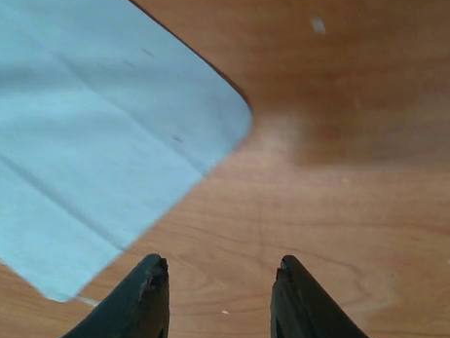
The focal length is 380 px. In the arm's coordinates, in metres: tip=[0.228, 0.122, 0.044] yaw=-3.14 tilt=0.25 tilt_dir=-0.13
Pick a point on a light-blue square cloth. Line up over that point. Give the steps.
Light-blue square cloth: pixel (63, 119)
Where the gripper would land: (247, 194)
Offset right in the image: about -0.063 m
Offset up in the image: about 0.022 m
Image right, in the arm's axes = (cos(yaw), sin(yaw)) = (cos(-3.14), sin(-3.14)) = (-1.000, -0.002)
Image up, in the arm's axes = (-sin(yaw), cos(yaw)) = (0.002, -1.000)
Move = offset right * image right + offset up * image up = -0.063 * (-1.000, -0.002) + 0.022 * (0.002, -1.000) = (0.063, -0.022) m
New position = tip + move = (0.228, 0.122) + (0.063, -0.022) = (0.291, 0.100) m
Distance to move = sqrt(0.063^2 + (-0.022)^2) = 0.067 m
Lined up before the move (within 0.02 m)? 0.067 >= 0.02, so no
